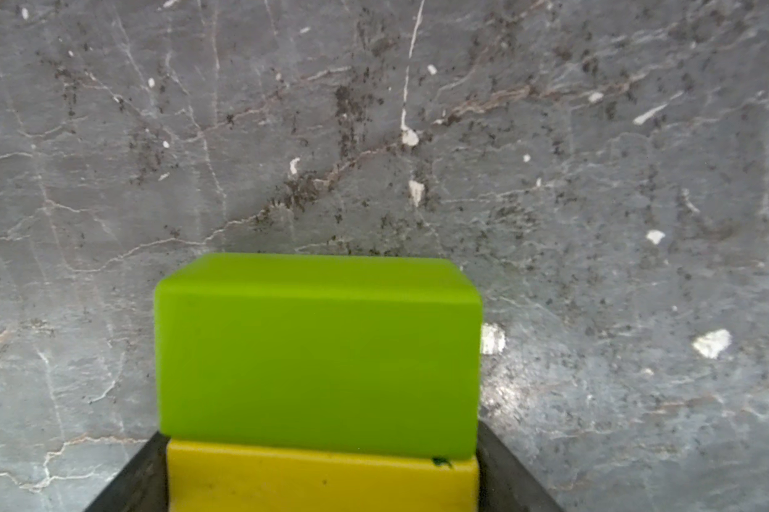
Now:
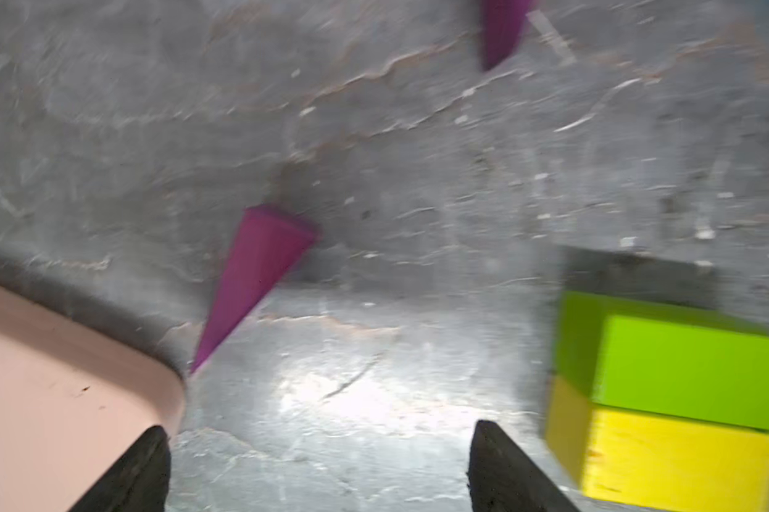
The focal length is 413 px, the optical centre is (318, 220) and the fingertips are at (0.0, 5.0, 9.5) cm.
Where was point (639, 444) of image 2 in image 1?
[240, 498]
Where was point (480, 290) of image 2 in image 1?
[97, 267]
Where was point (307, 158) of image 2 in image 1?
out of view
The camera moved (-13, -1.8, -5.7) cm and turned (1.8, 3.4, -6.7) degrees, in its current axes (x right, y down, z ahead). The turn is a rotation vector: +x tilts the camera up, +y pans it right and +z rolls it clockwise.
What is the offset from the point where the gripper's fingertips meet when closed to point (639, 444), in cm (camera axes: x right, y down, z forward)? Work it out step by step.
Match in image 1: (240, 498)
Lens distortion: small
Without the rotation = (240, 498) rotated by (-1.8, -3.4, 6.7) degrees = (178, 509)
Shift in x = 178 − 639 = -461 px
Pixels from centre = 178 − 318 = -140 px
Depth = (focal length × move right − pixels from centre × move ahead) ÷ shift = (413 × (-13) − (-140) × (-5.7)) ÷ (-461) = (-5369 − 798) ÷ (-461) = -6167 ÷ (-461) = 13.4 cm
Right of the camera ≈ 10.4 cm
Down from the camera ≈ 6.8 cm
From the fingertips = (right, down, depth) − fingertips = (10.4, 6.8, 13.4) − (0.0, 5.0, 9.5) = (10.4, 1.8, 3.9) cm
Is that point where the fingertips would close? no
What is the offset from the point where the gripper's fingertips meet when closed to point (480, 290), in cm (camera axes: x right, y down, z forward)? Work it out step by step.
Match in image 1: (97, 267)
Lens distortion: small
Without the rotation = (97, 267) rotated by (-1.8, -3.4, 6.7) degrees = (59, 253)
Shift in x = 59 − 480 = -421 px
Pixels from centre = 59 − 318 = -259 px
Depth = (focal length × move right − pixels from centre × move ahead) ÷ shift = (413 × (-13) − (-259) × (-5.7)) ÷ (-421) = (-5369 − 1476.3) ÷ (-421) = -6845.3 ÷ (-421) = 16.3 cm
Right of the camera ≈ 6.4 cm
Down from the camera ≈ 2.6 cm
From the fingertips = (right, down, depth) − fingertips = (6.4, 2.6, 16.3) − (0.0, 5.0, 9.5) = (6.4, -2.4, 6.8) cm
Is that point where the fingertips would close? no
